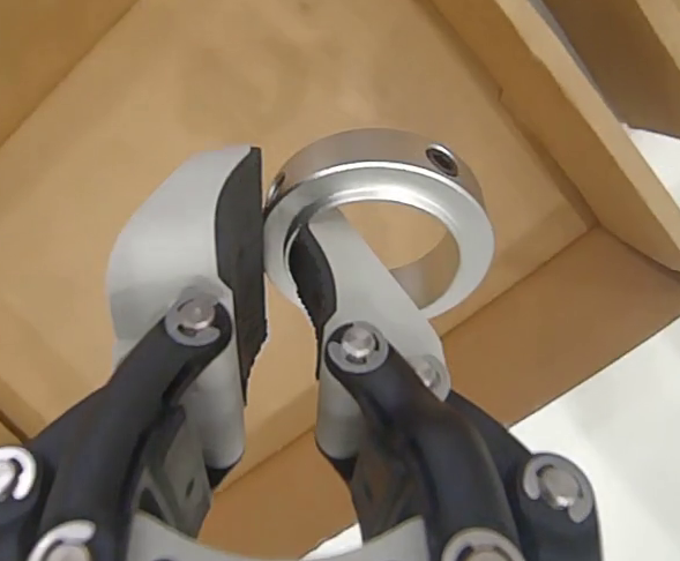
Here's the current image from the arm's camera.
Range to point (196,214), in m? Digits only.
0.092
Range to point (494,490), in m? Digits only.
0.076
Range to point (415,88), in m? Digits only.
0.222
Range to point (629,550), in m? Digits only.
0.325
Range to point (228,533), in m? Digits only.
0.277
